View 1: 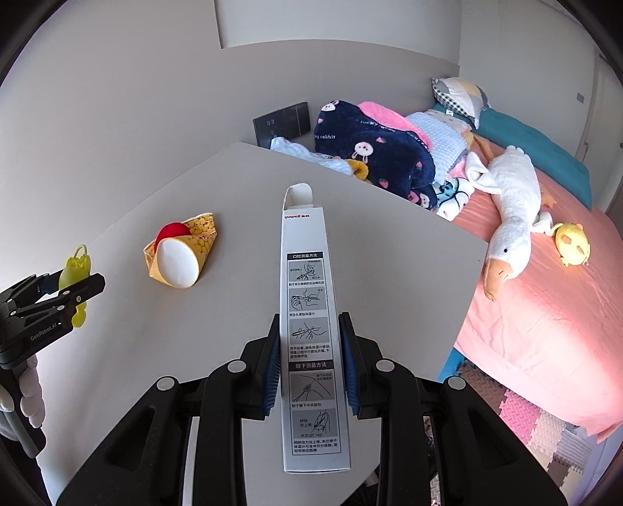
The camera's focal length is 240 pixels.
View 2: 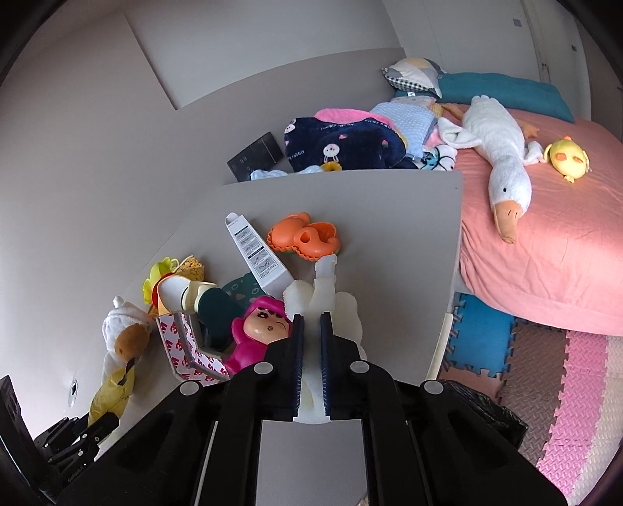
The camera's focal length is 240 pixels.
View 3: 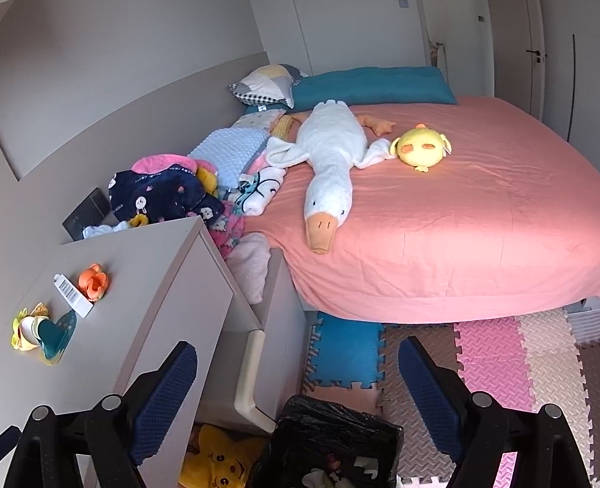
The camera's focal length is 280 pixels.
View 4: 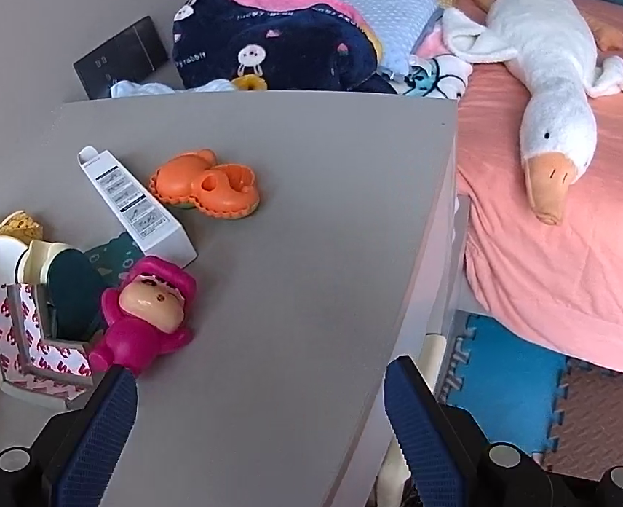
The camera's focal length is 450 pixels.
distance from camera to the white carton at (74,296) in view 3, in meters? 0.313 metres
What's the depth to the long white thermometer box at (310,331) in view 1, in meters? 0.103 metres
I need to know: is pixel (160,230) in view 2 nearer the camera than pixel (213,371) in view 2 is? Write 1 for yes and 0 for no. 0
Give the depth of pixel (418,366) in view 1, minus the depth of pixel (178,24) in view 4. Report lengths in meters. -0.429 metres
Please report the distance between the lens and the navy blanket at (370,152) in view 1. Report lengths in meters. 0.451 metres
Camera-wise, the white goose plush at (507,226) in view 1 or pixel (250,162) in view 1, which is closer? pixel (250,162) in view 1
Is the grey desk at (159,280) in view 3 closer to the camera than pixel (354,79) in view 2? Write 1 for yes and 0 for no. 1
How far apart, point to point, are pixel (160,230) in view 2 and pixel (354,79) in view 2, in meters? 1.086 metres
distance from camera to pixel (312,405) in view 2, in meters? 0.100 metres
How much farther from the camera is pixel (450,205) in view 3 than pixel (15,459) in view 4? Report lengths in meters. 0.690 metres
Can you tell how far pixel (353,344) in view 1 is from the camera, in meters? 0.090 metres
